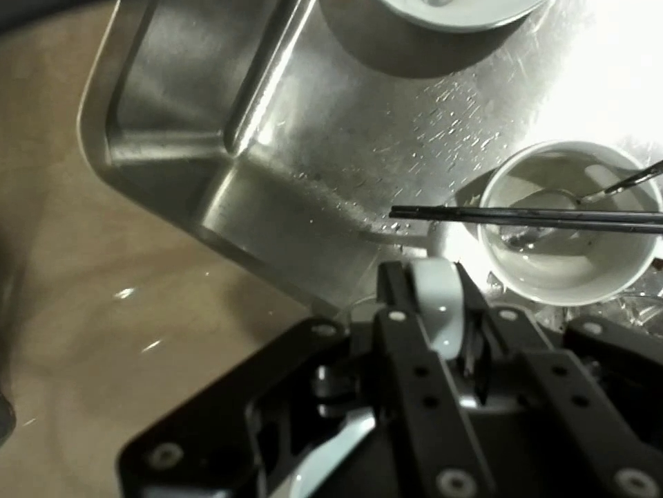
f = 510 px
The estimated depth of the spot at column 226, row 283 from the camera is 0.262 metres.
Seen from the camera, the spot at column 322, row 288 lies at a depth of 0.424 metres.
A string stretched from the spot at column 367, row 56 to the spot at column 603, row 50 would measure 0.174 metres.
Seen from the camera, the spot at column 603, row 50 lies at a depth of 0.370 metres.
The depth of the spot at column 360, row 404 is 0.124 metres.
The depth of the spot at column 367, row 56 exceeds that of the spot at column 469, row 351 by 0.266 metres.
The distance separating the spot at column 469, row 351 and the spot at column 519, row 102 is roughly 0.305 metres.
